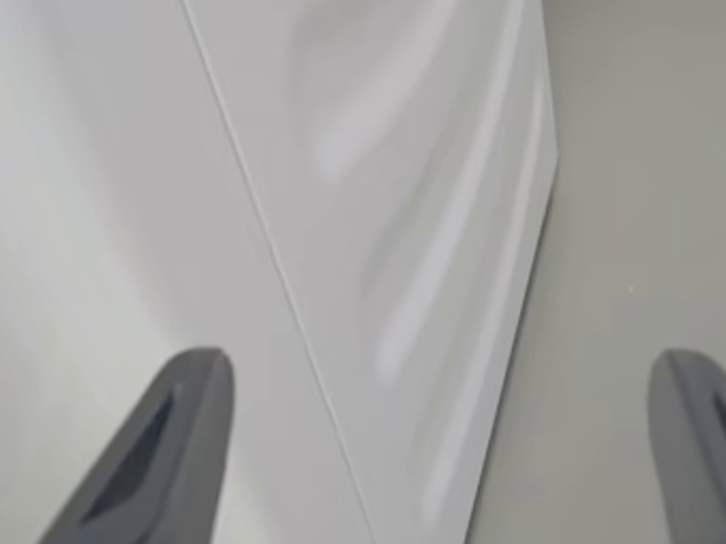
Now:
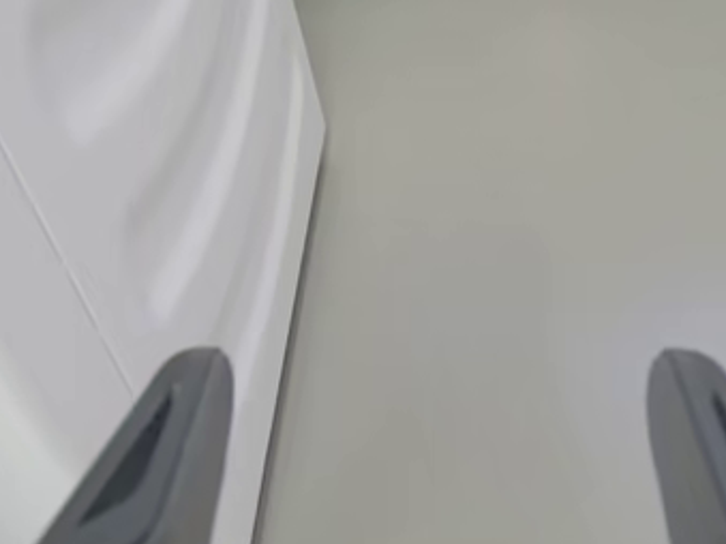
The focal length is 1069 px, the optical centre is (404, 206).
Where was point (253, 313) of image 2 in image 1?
[471, 370]
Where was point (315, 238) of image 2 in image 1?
[536, 282]
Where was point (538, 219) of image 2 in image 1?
out of view
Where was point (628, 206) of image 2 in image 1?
out of view
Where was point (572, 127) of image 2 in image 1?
out of view
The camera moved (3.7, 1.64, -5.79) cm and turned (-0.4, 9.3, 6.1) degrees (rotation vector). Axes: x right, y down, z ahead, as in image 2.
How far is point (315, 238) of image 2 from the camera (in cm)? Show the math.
Match in image 1: (536, 282)
Lens distortion: small
With the camera's turn undone = (536, 282) rotated by (0.4, -9.3, -6.1) degrees = (369, 269)
Disparity in x = 369 − 315 = 54 px
Pixels from centre = 369 − 404 = -35 px
Depth = (focal length × move right − pixels from centre × move ahead) / disparity = (1069 × 3.7 − (-35) × (-5.79)) / 54 = (3955.3 − 202.65) / 54 = 3752.65 / 54 = 69.5 cm
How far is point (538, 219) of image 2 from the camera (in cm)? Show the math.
Match in image 1: out of view, so can't triangulate
Depth ≈ 67.1 cm
